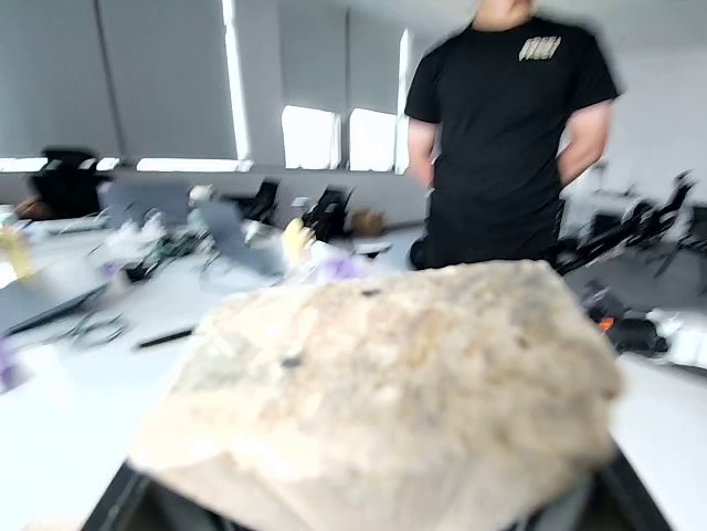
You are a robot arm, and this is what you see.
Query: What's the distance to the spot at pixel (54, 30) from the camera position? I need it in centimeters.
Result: Roughly 217.2 centimeters from the viewpoint.
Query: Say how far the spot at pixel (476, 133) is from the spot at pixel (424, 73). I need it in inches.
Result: approx 9.4 inches
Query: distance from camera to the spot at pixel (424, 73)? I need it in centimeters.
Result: Around 92.6 centimeters.
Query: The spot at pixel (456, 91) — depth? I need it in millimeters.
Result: 858 millimeters or so.
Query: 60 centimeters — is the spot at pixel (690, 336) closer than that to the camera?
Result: yes
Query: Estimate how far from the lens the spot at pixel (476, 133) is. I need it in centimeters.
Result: Estimated at 85.7 centimeters.
